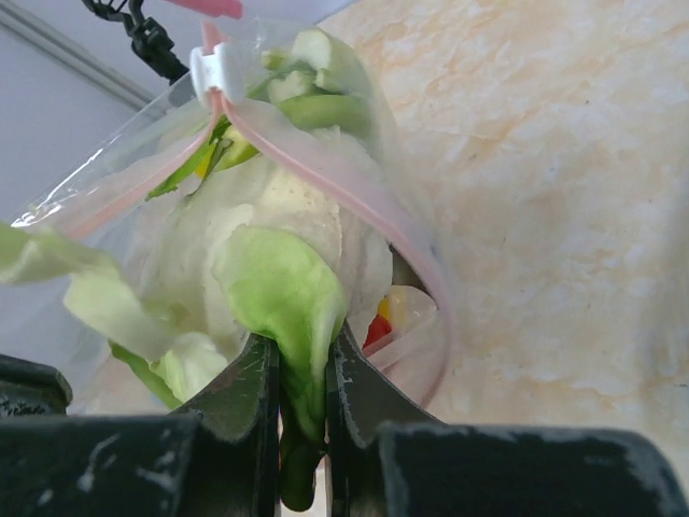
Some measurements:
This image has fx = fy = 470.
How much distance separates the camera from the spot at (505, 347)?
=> 0.316 m
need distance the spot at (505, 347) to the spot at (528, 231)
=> 0.084 m
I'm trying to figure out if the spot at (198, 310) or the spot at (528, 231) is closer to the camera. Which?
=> The spot at (198, 310)
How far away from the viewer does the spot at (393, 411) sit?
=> 0.076 m
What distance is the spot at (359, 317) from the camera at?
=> 0.128 m
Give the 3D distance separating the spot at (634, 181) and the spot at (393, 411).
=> 0.298 m
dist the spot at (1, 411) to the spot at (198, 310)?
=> 0.060 m
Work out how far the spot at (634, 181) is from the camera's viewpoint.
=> 0.305 m
